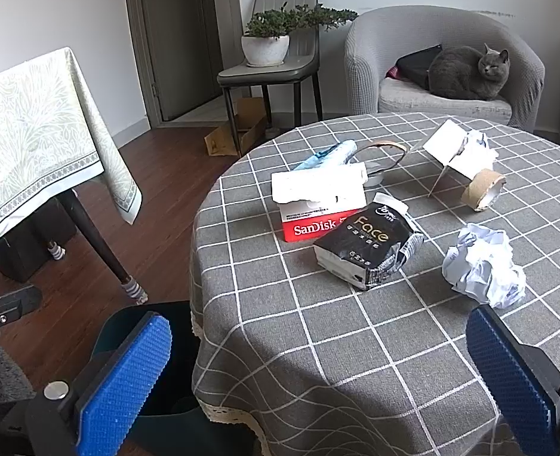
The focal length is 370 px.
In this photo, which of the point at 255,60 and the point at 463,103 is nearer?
the point at 463,103

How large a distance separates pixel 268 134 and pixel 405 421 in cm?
185.3

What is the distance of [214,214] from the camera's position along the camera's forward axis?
359mm

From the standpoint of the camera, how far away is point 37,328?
95.4cm

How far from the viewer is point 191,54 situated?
258.1 cm

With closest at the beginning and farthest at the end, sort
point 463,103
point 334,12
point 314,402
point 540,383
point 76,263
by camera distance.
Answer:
point 540,383, point 314,402, point 463,103, point 76,263, point 334,12

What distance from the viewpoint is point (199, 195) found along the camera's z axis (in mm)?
1513

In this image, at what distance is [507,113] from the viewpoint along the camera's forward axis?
1011 mm

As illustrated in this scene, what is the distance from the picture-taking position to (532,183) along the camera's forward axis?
0.327m

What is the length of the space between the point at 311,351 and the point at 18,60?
2.099m

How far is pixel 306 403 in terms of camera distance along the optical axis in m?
0.221

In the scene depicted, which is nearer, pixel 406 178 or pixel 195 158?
pixel 406 178

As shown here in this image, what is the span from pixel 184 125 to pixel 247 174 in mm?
2151

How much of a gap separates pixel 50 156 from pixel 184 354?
0.475m

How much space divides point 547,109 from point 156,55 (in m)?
2.475

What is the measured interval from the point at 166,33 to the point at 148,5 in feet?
0.884

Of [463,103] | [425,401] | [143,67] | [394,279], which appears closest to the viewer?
[425,401]

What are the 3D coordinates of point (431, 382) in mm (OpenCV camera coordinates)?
(82, 88, 179)

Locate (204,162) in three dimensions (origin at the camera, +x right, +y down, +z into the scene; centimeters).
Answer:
(-38.0, -31.9, 178.4)

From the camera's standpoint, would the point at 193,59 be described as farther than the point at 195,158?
Yes

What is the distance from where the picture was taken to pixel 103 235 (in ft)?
4.428

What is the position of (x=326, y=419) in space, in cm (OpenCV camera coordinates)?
(2.9, 13.3, 22.9)

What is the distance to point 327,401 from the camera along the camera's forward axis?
0.208 m
